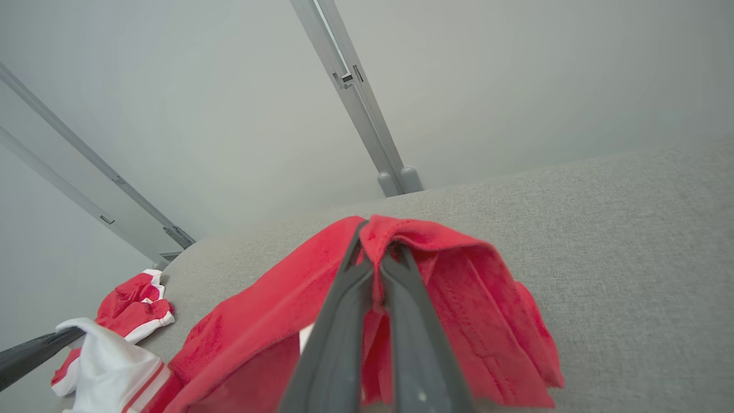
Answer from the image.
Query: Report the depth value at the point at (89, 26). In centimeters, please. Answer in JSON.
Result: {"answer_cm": 65.3}
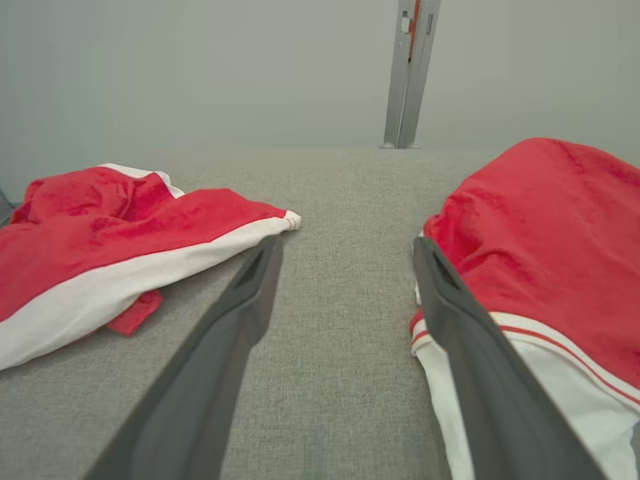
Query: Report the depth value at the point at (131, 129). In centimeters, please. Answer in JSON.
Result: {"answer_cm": 72.8}
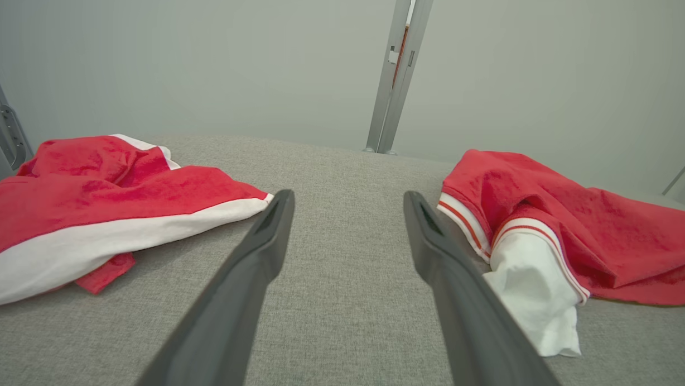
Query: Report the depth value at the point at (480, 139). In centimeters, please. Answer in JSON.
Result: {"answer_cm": 75.0}
